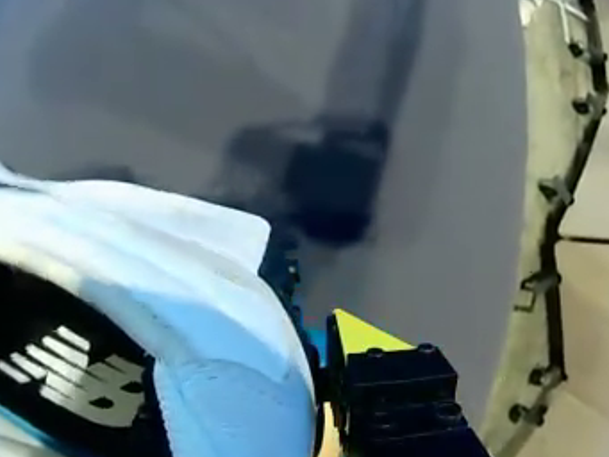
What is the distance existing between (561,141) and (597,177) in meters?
0.270

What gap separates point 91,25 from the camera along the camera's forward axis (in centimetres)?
40.9

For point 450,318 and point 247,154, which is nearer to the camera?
point 247,154

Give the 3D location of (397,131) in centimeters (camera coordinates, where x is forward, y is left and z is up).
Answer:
(46.9, -12.1, 12.4)

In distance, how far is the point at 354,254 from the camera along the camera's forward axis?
47.1 centimetres

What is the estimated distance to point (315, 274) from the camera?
1.532ft

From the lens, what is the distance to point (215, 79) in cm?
43.7

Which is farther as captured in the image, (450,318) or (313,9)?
(450,318)

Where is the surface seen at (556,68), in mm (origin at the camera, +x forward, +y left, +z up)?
(1336, -1168, 679)

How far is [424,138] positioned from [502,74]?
0.604 feet

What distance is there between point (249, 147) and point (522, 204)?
405mm

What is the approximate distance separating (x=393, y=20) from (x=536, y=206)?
4.036 feet

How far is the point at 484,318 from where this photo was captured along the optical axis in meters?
0.503

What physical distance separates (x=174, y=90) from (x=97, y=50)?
133 millimetres

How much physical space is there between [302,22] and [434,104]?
21.2 centimetres

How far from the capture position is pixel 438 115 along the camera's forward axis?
0.475m

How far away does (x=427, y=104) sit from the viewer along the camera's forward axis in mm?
473

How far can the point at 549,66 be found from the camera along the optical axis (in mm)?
1328

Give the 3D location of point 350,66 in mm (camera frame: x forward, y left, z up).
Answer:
(456, -61, 208)

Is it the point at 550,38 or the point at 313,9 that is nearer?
the point at 313,9

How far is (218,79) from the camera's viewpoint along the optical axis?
17.22 inches
